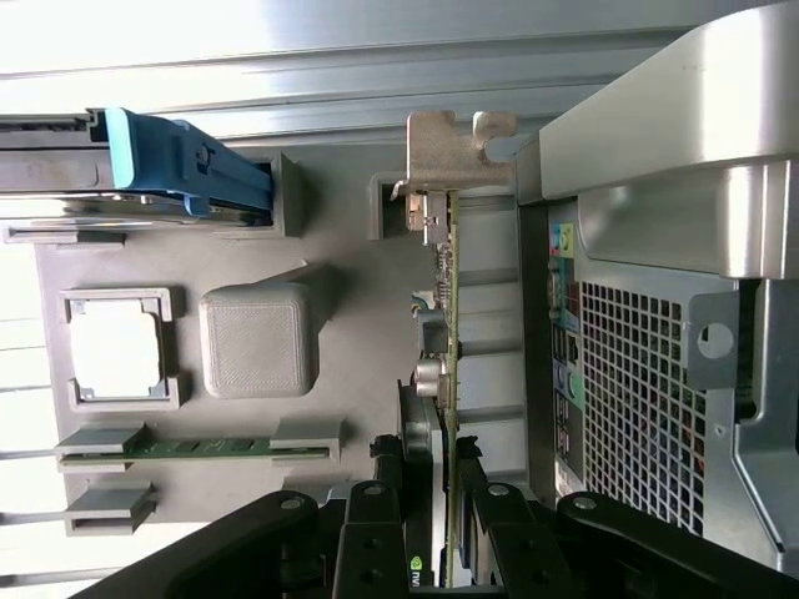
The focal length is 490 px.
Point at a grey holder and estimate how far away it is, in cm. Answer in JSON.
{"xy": [259, 327], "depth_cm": 12.5}
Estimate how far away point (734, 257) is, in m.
0.11
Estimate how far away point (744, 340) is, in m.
0.12
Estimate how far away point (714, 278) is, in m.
0.13
